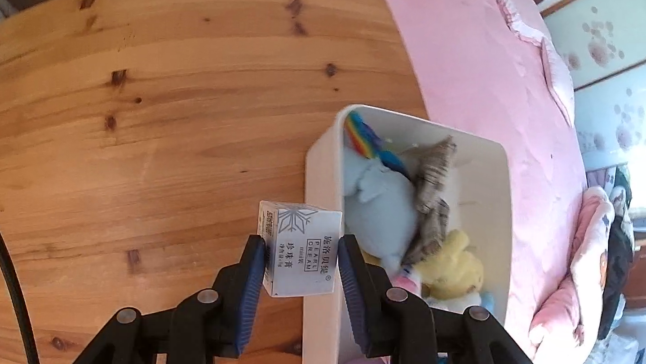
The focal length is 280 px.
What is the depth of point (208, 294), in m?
0.076
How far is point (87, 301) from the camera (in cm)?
18.2
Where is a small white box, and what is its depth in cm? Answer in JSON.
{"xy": [299, 249], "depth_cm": 11.2}
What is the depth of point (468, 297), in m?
0.238
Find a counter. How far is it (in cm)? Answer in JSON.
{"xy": [165, 123], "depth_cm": 23.8}
